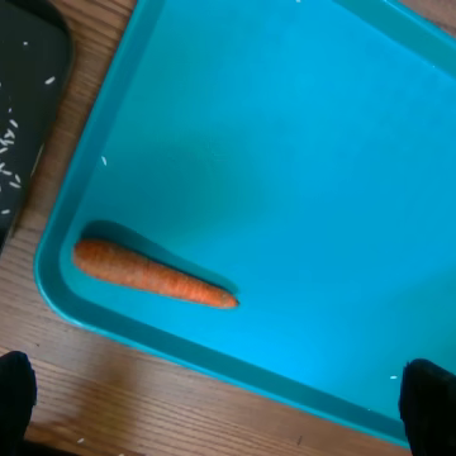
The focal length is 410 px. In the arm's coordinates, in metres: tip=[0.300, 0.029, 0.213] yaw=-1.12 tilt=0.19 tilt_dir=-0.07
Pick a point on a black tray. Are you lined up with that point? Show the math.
Black tray: at (13, 20)
Where the gripper would land: (189, 191)
Gap right in the picture ≈ -0.112 m
Gap up in the picture ≈ 0.111 m
Picture right, in the arm's axes = (cos(yaw), sin(yaw)) = (cos(-1.12), sin(-1.12)) = (0.436, -0.900)
Picture up, in the arm's axes = (-sin(yaw), cos(yaw)) = (0.900, 0.436)
Move = gap right × picture right + gap up × picture up = -0.112 × (0.436, -0.900) + 0.111 × (0.900, 0.436) = (0.051, 0.149) m
Target = tip + move = (0.300, 0.029) + (0.051, 0.149) = (0.351, 0.178) m
Distance to move = √(0.051² + 0.149²) = 0.157 m
Lined up (within 0.02 m)? 0.157 ≥ 0.02, so no
